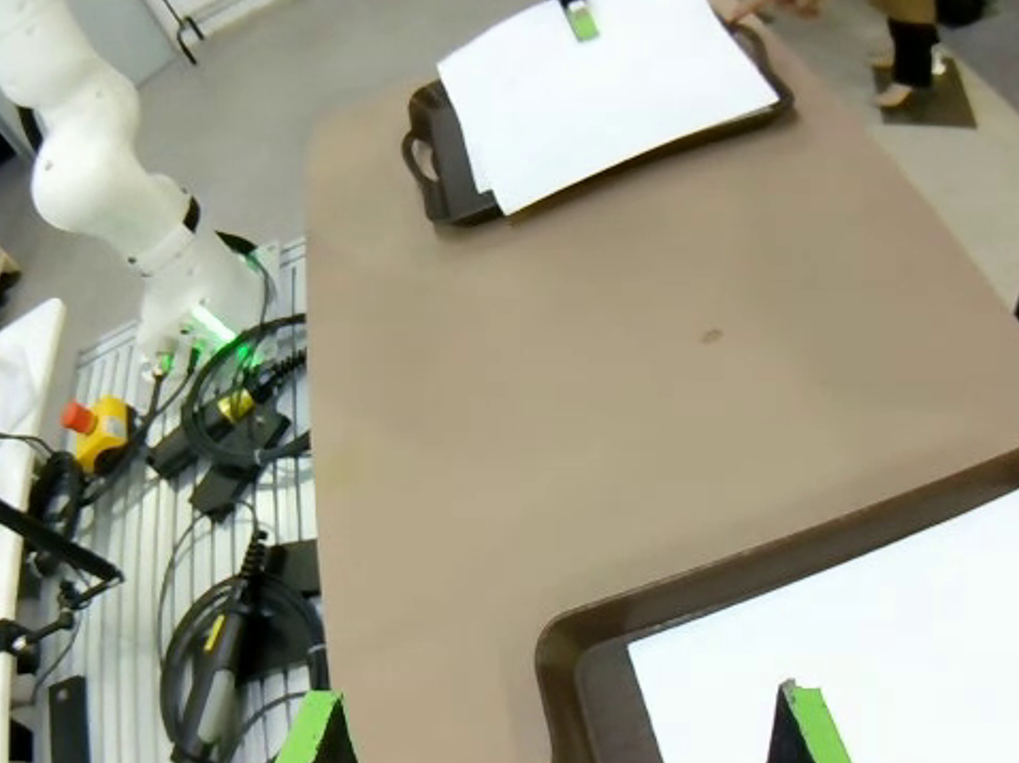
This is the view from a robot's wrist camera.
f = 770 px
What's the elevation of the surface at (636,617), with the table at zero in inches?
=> 0.6
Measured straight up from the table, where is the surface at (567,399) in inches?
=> 0.0
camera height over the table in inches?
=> 19.3
